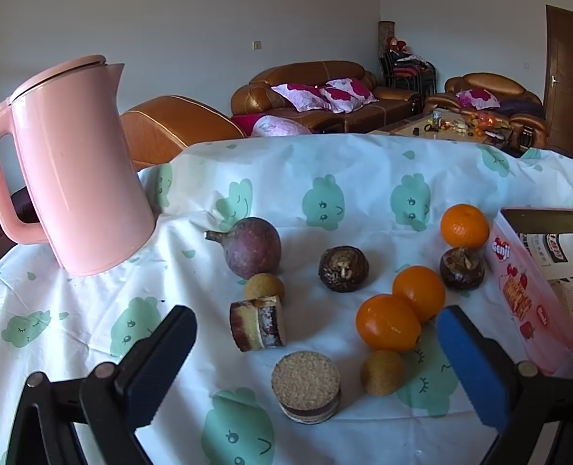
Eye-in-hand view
Is the purple passion fruit @ 251,246 in front of pixel 452,328, as seen from the camera?
Answer: no
Quick sanity check: the pink kettle @ 72,167 more than 10 cm out from the camera?
Answer: yes
Pixel 328,301 or pixel 329,51: which one is farther away from the camera?
Answer: pixel 329,51
Depth estimate for pixel 550,142, please.
Answer: 263.9 cm
which is deeper pixel 422,75 or pixel 367,392
Answer: pixel 422,75
